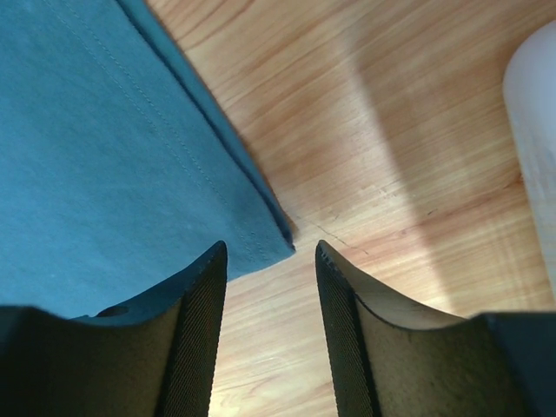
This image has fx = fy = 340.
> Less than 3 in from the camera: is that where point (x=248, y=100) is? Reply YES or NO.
NO
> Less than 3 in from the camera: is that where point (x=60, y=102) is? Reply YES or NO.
NO
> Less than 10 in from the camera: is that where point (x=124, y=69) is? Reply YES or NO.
YES
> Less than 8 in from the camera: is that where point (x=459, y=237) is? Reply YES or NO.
YES
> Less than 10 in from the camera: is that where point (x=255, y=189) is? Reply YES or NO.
YES
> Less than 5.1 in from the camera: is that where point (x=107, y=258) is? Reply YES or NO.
NO
